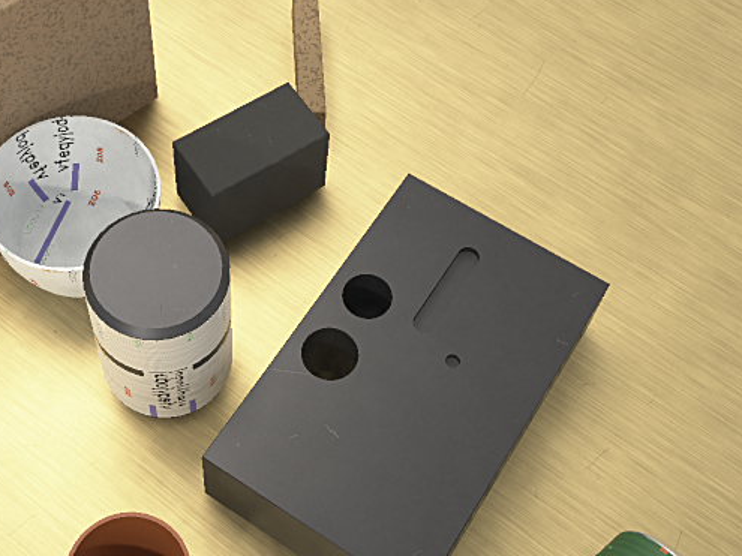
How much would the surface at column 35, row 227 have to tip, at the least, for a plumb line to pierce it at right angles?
about 1°
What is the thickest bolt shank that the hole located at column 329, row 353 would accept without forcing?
about 3.0 cm
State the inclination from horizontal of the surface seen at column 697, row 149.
about 0°
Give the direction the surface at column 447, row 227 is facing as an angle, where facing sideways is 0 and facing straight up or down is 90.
about 90°
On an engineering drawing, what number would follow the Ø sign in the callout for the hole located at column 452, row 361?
about 0.8 cm
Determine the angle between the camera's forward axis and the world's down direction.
about 28°
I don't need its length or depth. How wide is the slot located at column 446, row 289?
about 1.2 cm
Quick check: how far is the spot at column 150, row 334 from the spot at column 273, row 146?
about 16.3 cm
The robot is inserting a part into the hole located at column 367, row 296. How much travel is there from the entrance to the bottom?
about 3.2 cm
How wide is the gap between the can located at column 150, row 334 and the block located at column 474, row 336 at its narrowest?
about 2.6 cm
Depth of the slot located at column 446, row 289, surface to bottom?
about 0.5 cm
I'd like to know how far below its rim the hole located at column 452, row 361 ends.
about 0.4 cm
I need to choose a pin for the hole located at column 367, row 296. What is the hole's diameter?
about 2.7 cm
